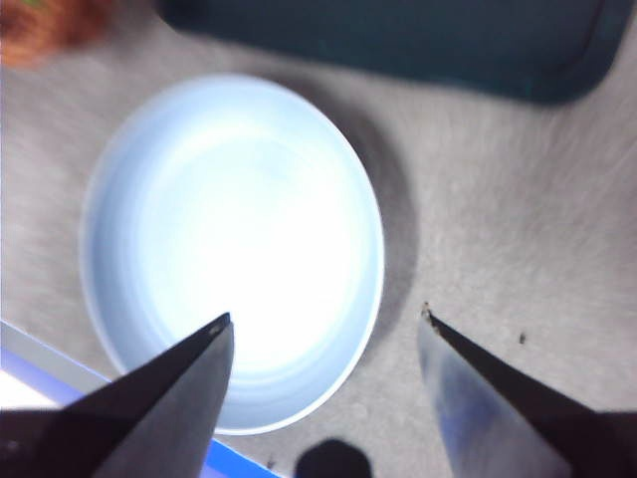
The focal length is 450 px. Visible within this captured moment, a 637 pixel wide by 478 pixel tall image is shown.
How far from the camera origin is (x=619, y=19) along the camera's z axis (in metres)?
0.197

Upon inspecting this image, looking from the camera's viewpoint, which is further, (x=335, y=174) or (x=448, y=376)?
(x=335, y=174)

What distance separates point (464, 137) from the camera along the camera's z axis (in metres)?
0.227

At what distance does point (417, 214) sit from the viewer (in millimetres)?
237

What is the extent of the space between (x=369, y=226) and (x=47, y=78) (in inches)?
10.90

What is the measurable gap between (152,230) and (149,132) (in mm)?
65

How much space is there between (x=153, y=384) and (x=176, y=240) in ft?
0.716

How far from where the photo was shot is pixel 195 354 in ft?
0.331

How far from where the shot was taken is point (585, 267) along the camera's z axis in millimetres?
208

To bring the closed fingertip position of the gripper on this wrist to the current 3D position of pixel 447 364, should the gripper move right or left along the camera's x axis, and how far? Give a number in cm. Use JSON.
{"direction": "right", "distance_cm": 2.9}

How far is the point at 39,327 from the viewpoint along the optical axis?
34.6 centimetres

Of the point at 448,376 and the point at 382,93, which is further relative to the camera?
the point at 382,93

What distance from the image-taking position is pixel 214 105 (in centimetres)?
27.6

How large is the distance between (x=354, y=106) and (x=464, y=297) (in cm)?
11.9

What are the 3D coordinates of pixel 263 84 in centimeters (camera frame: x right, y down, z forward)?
(-3.4, -8.4, 24.5)

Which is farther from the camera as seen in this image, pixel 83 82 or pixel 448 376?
pixel 83 82

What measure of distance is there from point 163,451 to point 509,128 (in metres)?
0.203

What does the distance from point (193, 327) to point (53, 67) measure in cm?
22.4

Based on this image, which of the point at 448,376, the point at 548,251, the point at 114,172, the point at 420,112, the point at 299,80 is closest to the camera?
the point at 448,376

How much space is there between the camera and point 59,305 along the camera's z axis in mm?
337

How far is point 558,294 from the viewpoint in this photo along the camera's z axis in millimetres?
212

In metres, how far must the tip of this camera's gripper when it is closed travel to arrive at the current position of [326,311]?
0.124

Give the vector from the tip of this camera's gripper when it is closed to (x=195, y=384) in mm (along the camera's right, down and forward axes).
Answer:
(-29, 6, -35)

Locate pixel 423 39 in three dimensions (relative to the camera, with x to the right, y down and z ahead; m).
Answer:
(0.050, -0.102, 0.233)

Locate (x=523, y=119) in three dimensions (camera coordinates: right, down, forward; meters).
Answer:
(0.095, -0.057, 0.217)

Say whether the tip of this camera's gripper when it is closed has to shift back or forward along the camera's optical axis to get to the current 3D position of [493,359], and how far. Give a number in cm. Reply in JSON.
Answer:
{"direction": "back", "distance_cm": 3.3}

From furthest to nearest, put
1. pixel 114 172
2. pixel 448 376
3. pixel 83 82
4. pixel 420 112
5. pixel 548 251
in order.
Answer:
pixel 83 82
pixel 114 172
pixel 420 112
pixel 548 251
pixel 448 376
